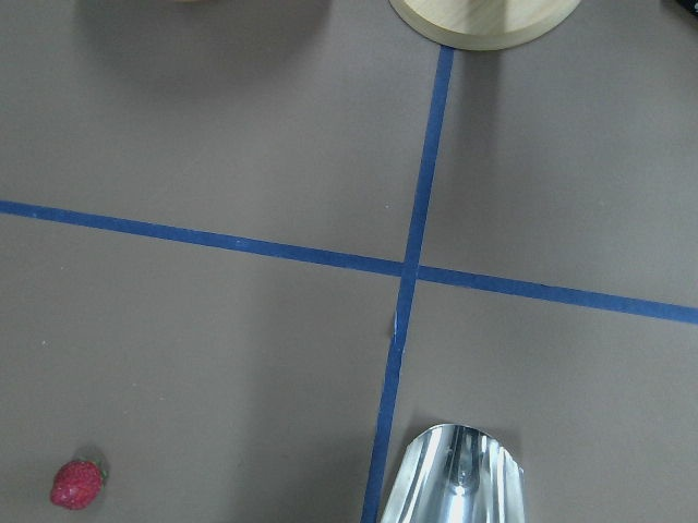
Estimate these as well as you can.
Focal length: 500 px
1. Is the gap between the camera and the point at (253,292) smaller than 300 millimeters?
no
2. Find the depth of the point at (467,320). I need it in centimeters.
Around 33.5 centimeters.
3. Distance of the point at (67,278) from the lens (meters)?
It's about 0.378 meters away.
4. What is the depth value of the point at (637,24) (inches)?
Roughly 13.2 inches.
